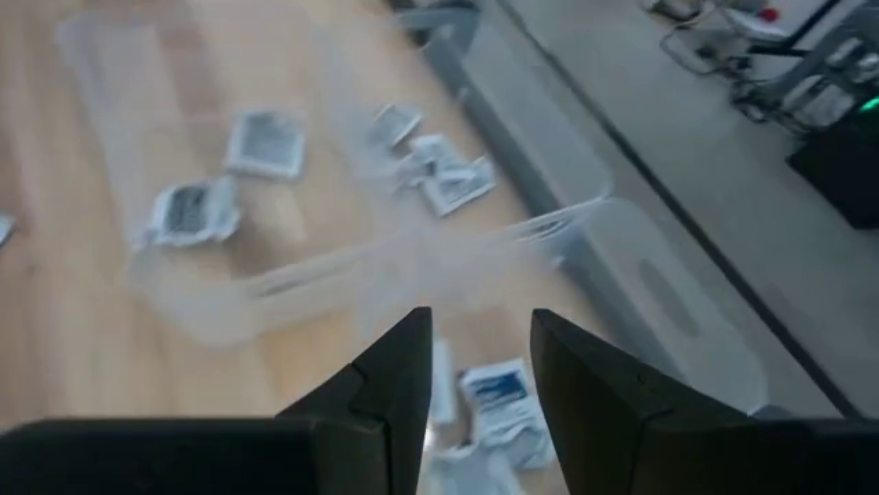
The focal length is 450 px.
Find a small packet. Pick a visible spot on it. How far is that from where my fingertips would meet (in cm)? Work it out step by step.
Where the fingertips would meet: pixel (482, 324), depth ~ 10.9 cm
Small packet: pixel (267, 143), depth ~ 32.4 cm
Ahead = object depth - fingertip depth = 32.4 - 10.9 = 21.5 cm
Right of the fingertips ~ -13.6 cm
Down from the fingertips ~ -9.5 cm
Total distance = sqrt(ahead**2 + right**2 + down**2) = sqrt(21.5**2 + (-13.6)**2 + (-9.5)**2) = 27.2 cm
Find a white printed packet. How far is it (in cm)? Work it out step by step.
Location: (511, 431)
Edges: (489, 365), (520, 468)
Size in pixels = sqrt((520 - 489)**2 + (468 - 365)**2) = 108 px
True size ~ 5.9 cm
Depth = focal length * true size / size in pixels = 450 * 5.9 / 108 = 24.6 cm
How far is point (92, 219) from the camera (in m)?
0.272
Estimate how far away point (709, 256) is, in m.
1.624
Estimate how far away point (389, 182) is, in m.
0.343
